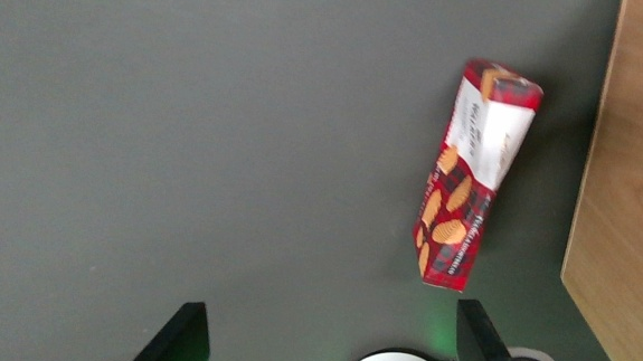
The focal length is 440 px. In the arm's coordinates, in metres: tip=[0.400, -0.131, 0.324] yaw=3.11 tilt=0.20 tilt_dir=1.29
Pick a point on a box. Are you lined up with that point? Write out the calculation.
Box: at (475, 176)
Going straight down, the gripper lands at: (361, 110)
Offset right in the image ≈ 0.104 m
Offset up in the image ≈ -0.038 m
Image right, in the arm's axes = (cos(yaw), sin(yaw)) = (cos(3.11), sin(3.11)) = (-1.000, 0.032)
Image up, in the arm's axes = (-sin(yaw), cos(yaw)) = (-0.032, -1.000)
Move = offset right · image right + offset up · image up = 0.104 · (-1.000, 0.032) + (-0.038) · (-0.032, -1.000) = (-0.103, 0.041) m
Goal = tip + move = (0.400, -0.131) + (-0.103, 0.041) = (0.297, -0.090) m
Length of the move = √((-0.103)² + 0.041²) = 0.111 m
Lined up (within 0.02 m)? 0.111 ≥ 0.02, so no
